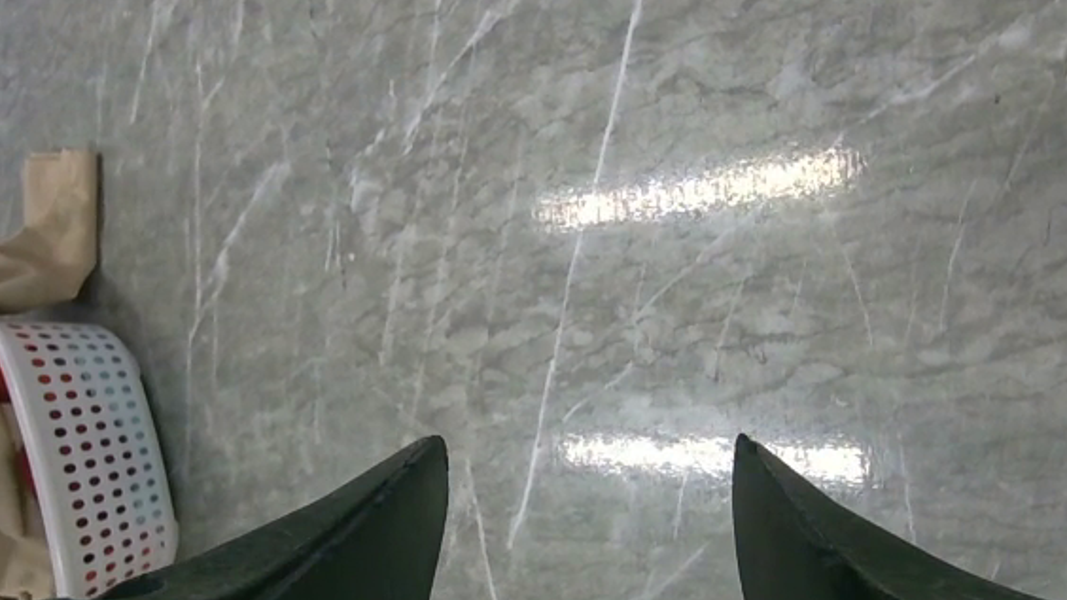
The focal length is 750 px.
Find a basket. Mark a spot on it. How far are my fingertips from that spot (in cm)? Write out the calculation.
Where the fingertips would meet: at (586, 456), depth ≈ 14.9 cm
Basket: at (74, 385), depth ≈ 47.3 cm
Forward = object depth − fingertip depth = 47.3 − 14.9 = 32.4 cm
Right of the fingertips ≈ -34.1 cm
Down from the fingertips ≈ -0.5 cm
Straight-line distance = √(forward² + right² + down²) = √(32.4² + (-34.1)² + (-0.5)²) = 47.0 cm
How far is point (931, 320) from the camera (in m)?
0.250
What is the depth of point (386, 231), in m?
0.380
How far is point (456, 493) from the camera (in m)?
0.379
